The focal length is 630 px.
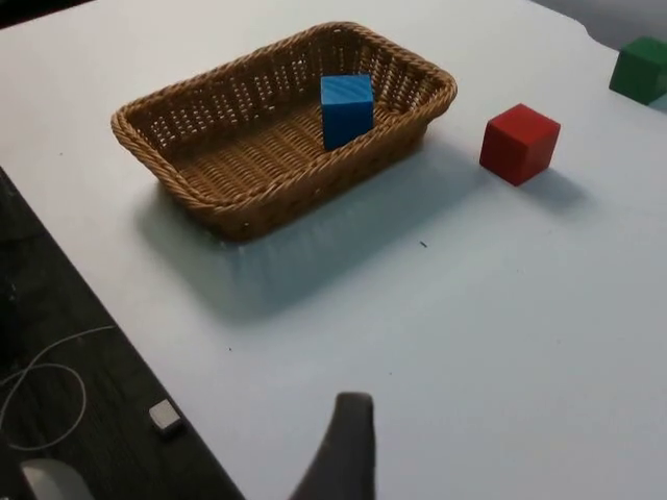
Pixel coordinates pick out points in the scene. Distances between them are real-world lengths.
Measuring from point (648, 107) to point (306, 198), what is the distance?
0.406 m

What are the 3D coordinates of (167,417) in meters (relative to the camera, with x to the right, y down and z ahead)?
(-0.336, 0.304, 1.301)

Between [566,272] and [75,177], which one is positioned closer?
[566,272]

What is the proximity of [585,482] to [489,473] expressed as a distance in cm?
5.9

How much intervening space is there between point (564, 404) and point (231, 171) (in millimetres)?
368

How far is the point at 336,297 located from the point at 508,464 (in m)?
0.183

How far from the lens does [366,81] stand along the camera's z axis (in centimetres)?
62.6

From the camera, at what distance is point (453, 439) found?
42.9cm

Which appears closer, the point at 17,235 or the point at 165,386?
the point at 165,386

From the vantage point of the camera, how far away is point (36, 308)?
1.554 metres

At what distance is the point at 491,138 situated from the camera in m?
0.610

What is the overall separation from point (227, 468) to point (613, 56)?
674 millimetres

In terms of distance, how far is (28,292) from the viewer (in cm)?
159.1

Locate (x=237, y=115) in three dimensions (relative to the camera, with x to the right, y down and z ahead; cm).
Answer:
(-10.0, -16.2, 67.1)

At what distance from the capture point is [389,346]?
48.3cm

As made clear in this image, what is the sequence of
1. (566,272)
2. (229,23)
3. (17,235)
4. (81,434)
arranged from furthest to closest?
(17,235) > (81,434) > (229,23) > (566,272)

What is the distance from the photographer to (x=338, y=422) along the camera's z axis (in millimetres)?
104

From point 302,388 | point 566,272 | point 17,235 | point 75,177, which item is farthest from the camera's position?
point 17,235

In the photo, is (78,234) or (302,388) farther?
(78,234)

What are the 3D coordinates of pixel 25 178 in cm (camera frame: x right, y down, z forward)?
(-30.2, -8.9, 63.2)

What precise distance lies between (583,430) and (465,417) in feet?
0.255

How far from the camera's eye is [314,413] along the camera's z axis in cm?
44.4

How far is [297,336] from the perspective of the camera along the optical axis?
49.1 centimetres
